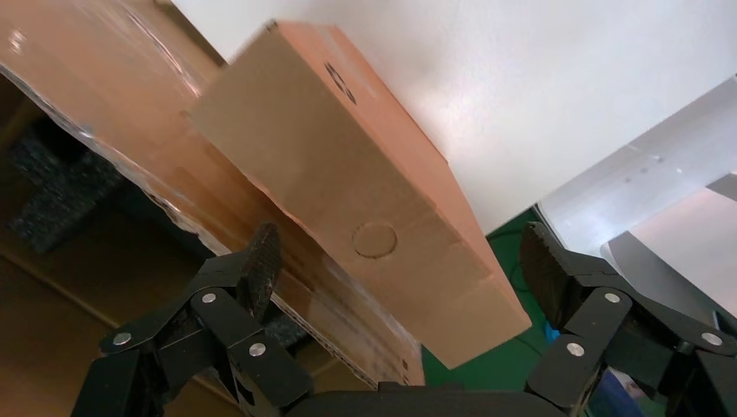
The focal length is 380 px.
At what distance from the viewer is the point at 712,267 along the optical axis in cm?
64.9

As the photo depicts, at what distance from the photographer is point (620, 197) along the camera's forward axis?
0.809 meters

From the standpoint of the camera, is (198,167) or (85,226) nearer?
(198,167)

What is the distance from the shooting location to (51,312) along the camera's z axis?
388mm

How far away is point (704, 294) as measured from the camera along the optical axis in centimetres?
64.5

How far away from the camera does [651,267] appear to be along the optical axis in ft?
2.482

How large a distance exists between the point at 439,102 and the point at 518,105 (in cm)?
7.9

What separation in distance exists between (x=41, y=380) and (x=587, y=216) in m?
0.934

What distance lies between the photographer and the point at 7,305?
36.5cm

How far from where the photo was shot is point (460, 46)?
333 millimetres

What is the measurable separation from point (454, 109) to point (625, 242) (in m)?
0.703

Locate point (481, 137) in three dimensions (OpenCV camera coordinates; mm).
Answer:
(113, -76, 380)

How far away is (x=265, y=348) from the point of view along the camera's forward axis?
0.088m

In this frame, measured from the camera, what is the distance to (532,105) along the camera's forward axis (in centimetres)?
36.7

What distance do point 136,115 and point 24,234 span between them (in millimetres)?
276

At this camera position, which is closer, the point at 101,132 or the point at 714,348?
the point at 714,348

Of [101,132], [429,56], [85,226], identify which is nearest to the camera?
[101,132]

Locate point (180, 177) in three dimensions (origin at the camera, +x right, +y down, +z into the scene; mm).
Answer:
(-111, -21, 221)

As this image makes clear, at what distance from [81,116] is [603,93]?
16.56 inches

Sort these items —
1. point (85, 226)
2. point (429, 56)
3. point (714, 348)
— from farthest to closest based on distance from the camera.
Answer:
point (85, 226) > point (429, 56) > point (714, 348)

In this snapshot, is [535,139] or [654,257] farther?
[654,257]

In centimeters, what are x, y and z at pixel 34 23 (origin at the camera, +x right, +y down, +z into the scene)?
(-18.0, -10.2, 20.2)

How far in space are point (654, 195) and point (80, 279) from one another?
3.353 ft
